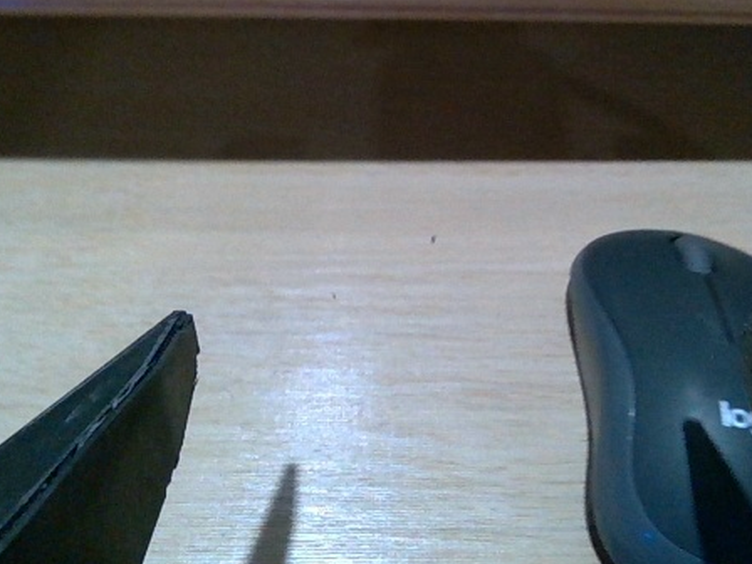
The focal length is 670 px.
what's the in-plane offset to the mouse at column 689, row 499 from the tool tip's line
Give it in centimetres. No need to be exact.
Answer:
5 cm to the right, then 5 cm down
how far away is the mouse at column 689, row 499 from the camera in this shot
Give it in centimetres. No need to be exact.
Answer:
13 cm
